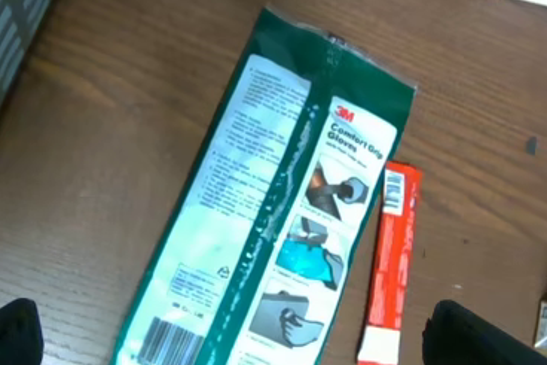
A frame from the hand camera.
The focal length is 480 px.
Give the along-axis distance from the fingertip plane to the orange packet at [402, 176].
about 0.257 metres
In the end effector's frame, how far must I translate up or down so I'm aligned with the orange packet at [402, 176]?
0.106 metres down
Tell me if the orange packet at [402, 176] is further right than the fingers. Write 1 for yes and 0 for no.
1
